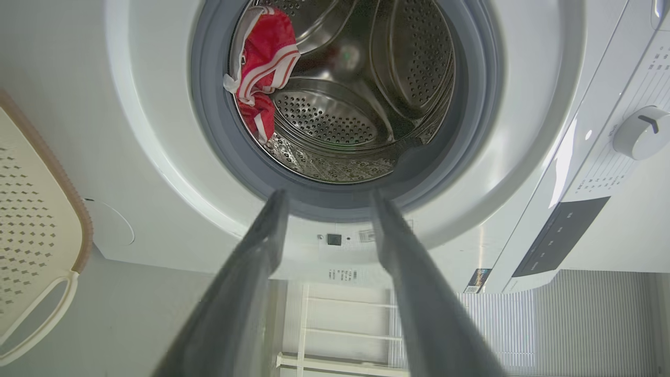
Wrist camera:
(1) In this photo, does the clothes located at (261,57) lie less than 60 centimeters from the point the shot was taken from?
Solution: Yes
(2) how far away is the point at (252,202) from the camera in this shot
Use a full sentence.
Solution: The estimated depth of the point at (252,202) from the camera is 39.2 centimeters.
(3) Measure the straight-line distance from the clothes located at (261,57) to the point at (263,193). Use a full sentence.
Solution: The vector from the clothes located at (261,57) to the point at (263,193) has a length of 20.6 centimeters.
